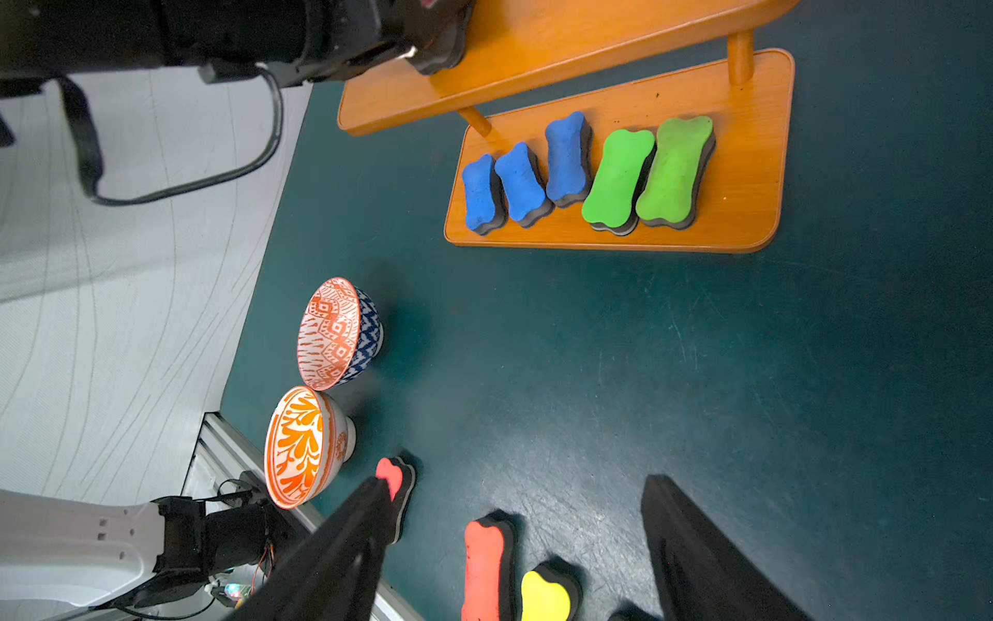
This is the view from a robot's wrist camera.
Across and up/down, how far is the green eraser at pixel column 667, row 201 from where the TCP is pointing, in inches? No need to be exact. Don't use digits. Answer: Four inches to the right; two inches up
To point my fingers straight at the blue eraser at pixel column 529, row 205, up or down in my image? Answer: Up
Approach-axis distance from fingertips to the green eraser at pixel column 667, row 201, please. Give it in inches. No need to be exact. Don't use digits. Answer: Seven inches
